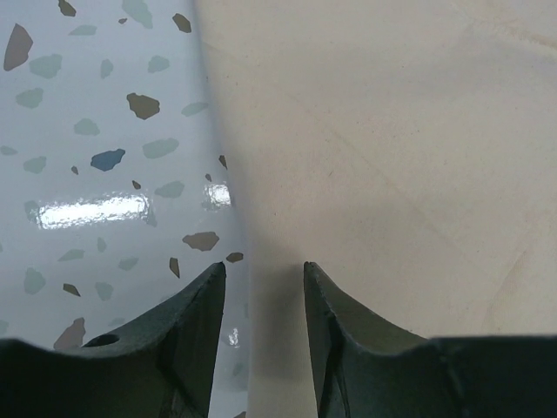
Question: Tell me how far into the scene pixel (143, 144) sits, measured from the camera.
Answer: ~20.2 centimetres

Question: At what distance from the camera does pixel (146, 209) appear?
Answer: ~20.0 centimetres

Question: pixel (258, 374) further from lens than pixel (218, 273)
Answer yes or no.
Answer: yes

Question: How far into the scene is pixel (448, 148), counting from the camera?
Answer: ~20.8 centimetres

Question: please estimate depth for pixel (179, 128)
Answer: ~20.7 centimetres

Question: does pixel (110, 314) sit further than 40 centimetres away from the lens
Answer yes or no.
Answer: no

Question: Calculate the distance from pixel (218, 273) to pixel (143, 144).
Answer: ~11.2 centimetres

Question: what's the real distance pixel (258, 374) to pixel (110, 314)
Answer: ~9.2 centimetres

